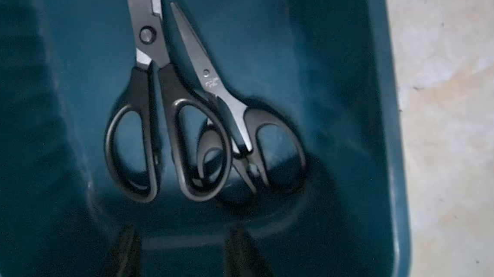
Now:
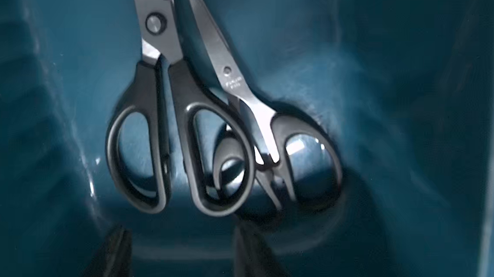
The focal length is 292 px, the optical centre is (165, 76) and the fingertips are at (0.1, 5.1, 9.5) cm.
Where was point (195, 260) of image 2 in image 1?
[184, 247]
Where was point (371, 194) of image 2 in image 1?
[329, 176]
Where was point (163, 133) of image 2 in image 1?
[154, 129]
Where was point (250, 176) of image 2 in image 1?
[228, 163]
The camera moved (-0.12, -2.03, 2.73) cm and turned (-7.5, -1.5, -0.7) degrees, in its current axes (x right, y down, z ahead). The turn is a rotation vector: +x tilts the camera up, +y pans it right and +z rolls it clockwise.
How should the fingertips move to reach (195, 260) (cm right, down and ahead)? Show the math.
Match in image 1: (184, 247)
Lens distortion: small
Corrected for the turn = (184, 247) rotated by (7.5, 1.5, 0.7) degrees = (189, 200)
Disparity in y = 200 − 260 = -60 px
Pixels from centre = 200 − 76 = 124 px
Depth = (focal length × move down − pixels from centre × move ahead) / disparity = (292 × (-2.03) − 124 × 2.73) / (-60) = (-592.76 − 338.52) / (-60) = -931.28 / (-60) = 15.5 cm
Right of the camera ≈ 1.5 cm
Down from the camera ≈ 9.2 cm
From the fingertips = (right, down, depth) − fingertips = (1.5, 9.2, 15.5) − (0.1, 5.1, 9.5) = (1.4, 4.1, 6.0) cm
Would closing now pinch that exact spot? no
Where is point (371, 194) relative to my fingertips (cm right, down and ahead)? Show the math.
Match in image 1: (329, 176)
Lens distortion: small
Corrected for the turn = (329, 176) rotated by (7.5, 1.5, 0.7) degrees = (332, 138)
Disparity in y = 138 − 194 = -56 px
Pixels from centre = 138 − 76 = 62 px
Depth = (focal length × move down − pixels from centre × move ahead) / disparity = (292 × (-2.03) − 62 × 2.73) / (-56) = (-592.76 − 169.26) / (-56) = -762.02 / (-56) = 13.6 cm
Right of the camera ≈ 9.6 cm
Down from the camera ≈ 5.2 cm
From the fingertips = (right, down, depth) − fingertips = (9.6, 5.2, 13.6) − (0.1, 5.1, 9.5) = (9.5, 0.1, 4.1) cm
Would closing now pinch that exact spot? no
